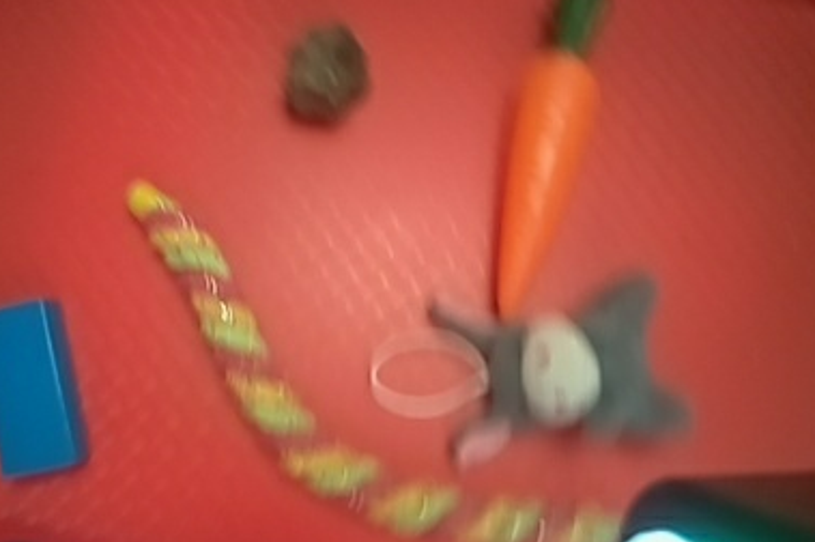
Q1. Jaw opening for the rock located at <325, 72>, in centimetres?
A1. 3.2 cm.

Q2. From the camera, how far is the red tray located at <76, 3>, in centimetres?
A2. 28.3 cm.

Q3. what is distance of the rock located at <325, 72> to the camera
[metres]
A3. 0.271 m.

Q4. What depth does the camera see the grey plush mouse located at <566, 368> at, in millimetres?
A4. 257 mm.

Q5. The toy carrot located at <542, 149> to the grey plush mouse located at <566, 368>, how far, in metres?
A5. 0.083 m.

